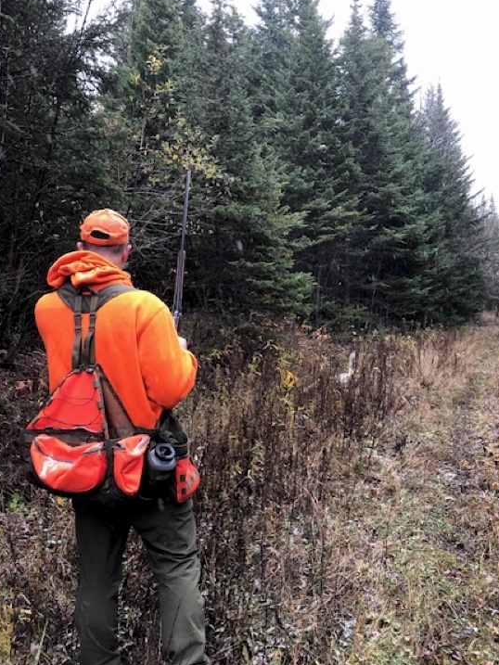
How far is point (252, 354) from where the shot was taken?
27.9 feet

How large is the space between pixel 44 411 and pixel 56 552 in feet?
5.70

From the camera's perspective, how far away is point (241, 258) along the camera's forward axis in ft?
29.1

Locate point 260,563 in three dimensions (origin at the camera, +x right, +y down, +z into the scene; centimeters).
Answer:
(8, 161, 338)

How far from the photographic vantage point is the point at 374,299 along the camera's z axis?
17230 mm

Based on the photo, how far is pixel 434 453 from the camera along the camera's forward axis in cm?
556

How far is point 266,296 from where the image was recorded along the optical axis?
29.9ft

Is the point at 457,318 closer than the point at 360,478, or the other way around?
the point at 360,478

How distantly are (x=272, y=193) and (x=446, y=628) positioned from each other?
7.42m

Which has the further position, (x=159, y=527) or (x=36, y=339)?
(x=36, y=339)

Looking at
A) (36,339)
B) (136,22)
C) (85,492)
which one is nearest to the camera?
(85,492)

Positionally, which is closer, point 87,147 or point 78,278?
point 78,278

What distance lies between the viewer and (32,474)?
2.10 metres

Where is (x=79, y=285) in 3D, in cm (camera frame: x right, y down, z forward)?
(-73, -20, 209)

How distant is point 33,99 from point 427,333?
42.0 ft

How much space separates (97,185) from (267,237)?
12.6 feet

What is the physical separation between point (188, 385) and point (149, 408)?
0.20 m

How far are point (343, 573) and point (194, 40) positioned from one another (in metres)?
13.6

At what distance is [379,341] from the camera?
11978 millimetres

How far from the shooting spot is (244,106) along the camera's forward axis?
29.1 ft

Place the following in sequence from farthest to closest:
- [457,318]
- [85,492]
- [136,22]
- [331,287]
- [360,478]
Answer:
1. [457,318]
2. [331,287]
3. [136,22]
4. [360,478]
5. [85,492]

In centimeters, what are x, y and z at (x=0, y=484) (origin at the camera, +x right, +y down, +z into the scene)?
(-216, 132, 423)

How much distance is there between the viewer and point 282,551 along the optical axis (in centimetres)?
351
